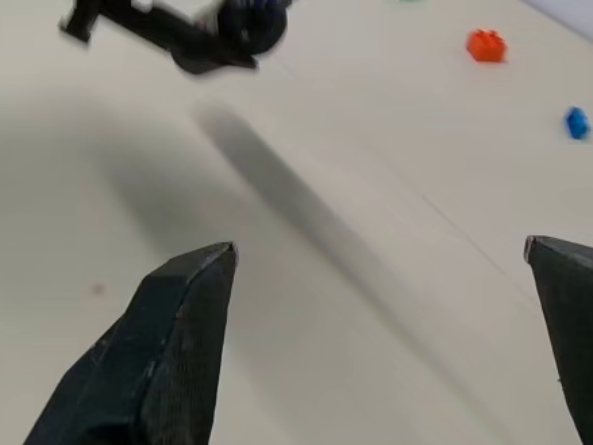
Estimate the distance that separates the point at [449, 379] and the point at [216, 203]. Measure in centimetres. 18.3 centimetres.
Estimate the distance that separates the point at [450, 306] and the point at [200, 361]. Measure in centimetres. 27.3 centimetres.
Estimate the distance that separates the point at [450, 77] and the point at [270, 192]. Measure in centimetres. 25.3 centimetres.
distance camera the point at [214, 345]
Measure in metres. 0.089 metres.
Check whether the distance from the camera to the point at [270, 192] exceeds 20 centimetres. Yes.
